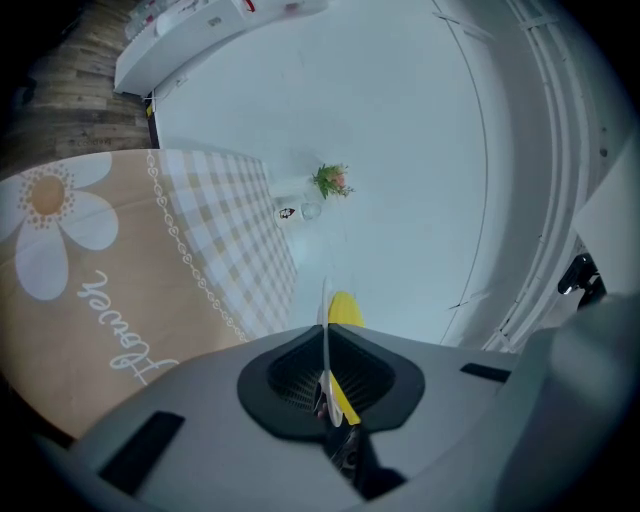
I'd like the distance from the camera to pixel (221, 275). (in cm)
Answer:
About 26.6 cm.
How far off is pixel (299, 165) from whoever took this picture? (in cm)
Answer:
Around 67.6 cm.
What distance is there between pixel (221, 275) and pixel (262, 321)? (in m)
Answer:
Best guess: 0.177 m.
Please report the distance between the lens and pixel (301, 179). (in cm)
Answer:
Approximately 66.5 cm.
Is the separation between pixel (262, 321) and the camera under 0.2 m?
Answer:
no
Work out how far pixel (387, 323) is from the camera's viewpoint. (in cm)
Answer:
Approximately 109.3 cm.
